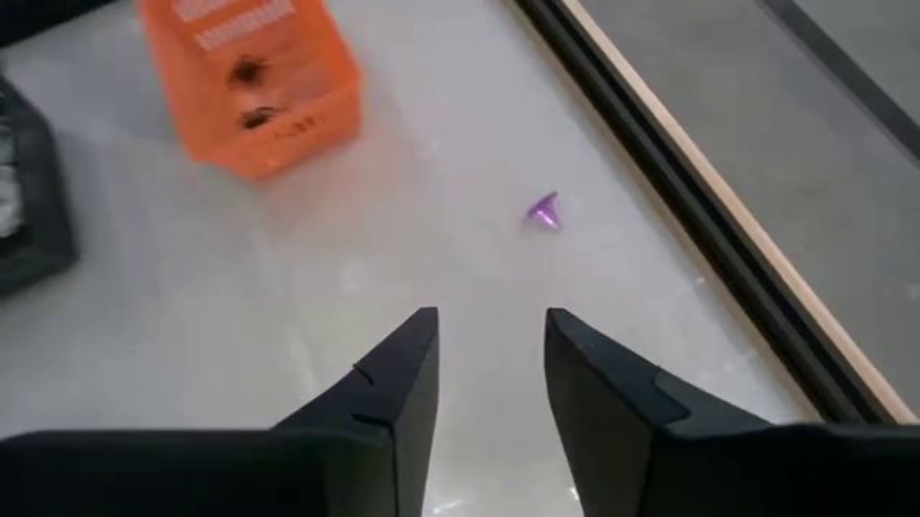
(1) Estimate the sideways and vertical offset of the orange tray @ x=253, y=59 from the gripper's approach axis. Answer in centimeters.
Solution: Left: 17 cm; up: 7 cm.
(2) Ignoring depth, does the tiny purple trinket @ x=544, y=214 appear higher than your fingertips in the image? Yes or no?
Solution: Yes.
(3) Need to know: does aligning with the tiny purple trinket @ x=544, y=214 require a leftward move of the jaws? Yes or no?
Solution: No.
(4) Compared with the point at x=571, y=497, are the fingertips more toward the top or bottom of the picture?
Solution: Top.
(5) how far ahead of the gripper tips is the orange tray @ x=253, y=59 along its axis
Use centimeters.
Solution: 30 cm.
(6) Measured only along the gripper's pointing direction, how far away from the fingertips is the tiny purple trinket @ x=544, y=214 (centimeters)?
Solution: 19 cm.
